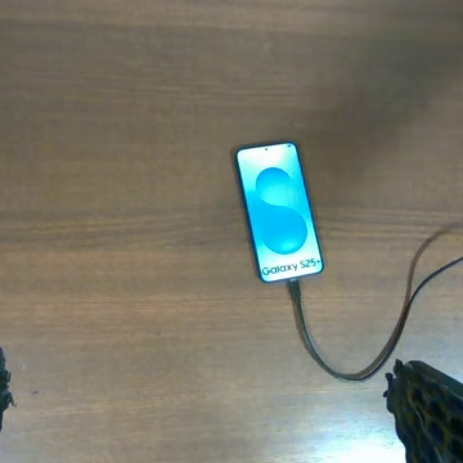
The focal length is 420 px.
Q1. how long the phone in real life
Use a full sentence.
A1. The overall length of the phone works out to 16.0 centimetres.

Q2. What width must the gripper clear to close on the phone? Use a full sentence.
A2. From the image, the width of the phone is estimated at 7.7 centimetres.

Q3. Tell me how far into the scene the phone sits, measured from the camera. Use a full sentence.
A3. From the lens, the phone is about 49.2 centimetres away.

